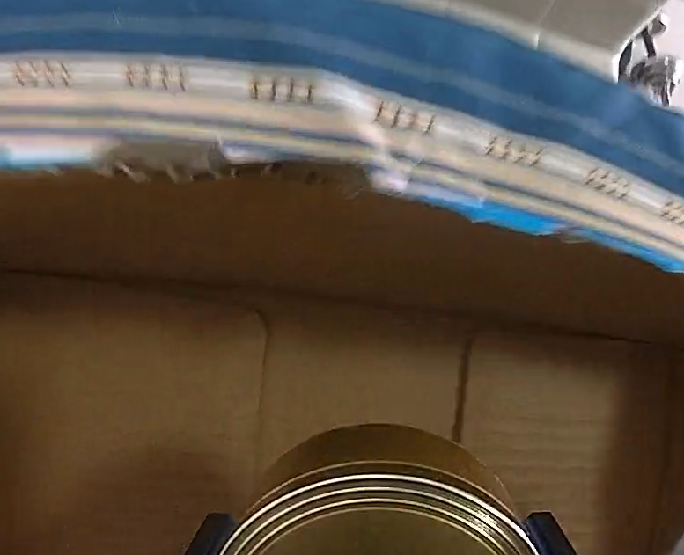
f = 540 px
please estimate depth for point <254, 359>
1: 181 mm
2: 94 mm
1: 181 mm
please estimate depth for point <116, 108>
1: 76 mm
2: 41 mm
1: 76 mm
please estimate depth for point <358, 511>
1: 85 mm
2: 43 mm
1: 85 mm
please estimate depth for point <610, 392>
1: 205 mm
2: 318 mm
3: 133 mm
1: 205 mm
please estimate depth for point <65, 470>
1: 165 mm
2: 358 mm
1: 165 mm
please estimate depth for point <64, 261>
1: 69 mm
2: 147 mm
2: 147 mm
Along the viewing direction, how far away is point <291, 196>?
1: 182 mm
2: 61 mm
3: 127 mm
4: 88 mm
4: 88 mm
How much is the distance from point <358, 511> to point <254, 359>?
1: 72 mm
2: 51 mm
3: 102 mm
3: 102 mm
